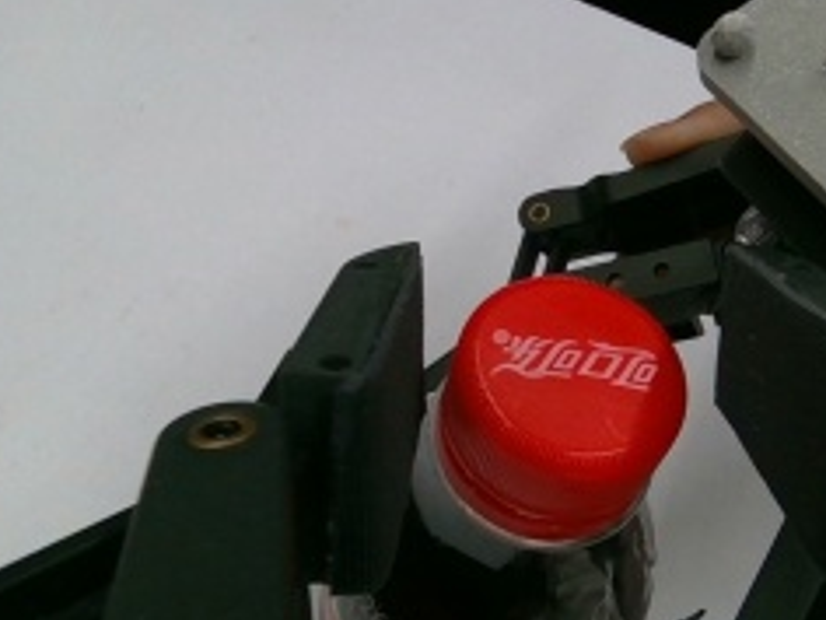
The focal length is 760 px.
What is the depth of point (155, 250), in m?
0.32
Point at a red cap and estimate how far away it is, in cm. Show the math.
Position in the image: (565, 387)
Opposite edges: (498, 526), (615, 291)
Apparent size = sqrt((615 - 498)**2 + (526 - 291)**2) = 263 px
Real size ~ 3.3 cm
Distance from the camera = focal length * real size / apparent size = 760 * 3.3 / 263 = 9.5 cm
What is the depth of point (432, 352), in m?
0.32
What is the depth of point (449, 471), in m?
0.10
